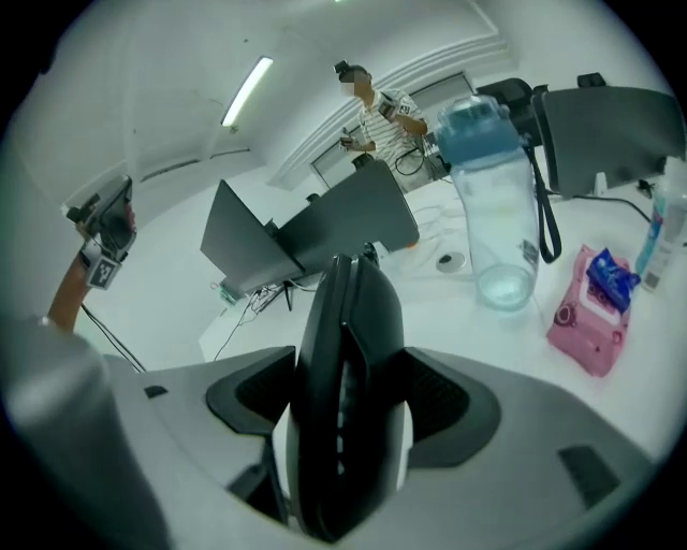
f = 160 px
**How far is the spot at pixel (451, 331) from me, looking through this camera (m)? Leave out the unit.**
0.232

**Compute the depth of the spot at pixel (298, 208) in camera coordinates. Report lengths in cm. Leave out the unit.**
389.4

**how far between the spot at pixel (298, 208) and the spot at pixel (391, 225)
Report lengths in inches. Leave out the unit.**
156.9

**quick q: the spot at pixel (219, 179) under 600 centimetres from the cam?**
yes

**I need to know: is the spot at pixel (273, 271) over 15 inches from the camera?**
yes

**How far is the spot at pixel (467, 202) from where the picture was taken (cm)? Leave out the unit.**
16.1

